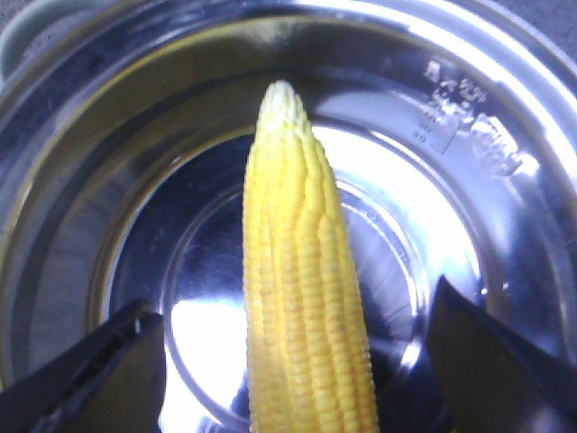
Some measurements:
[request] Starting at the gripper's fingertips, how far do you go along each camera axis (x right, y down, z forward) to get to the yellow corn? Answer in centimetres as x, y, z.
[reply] (0.5, 1.9, 2.7)
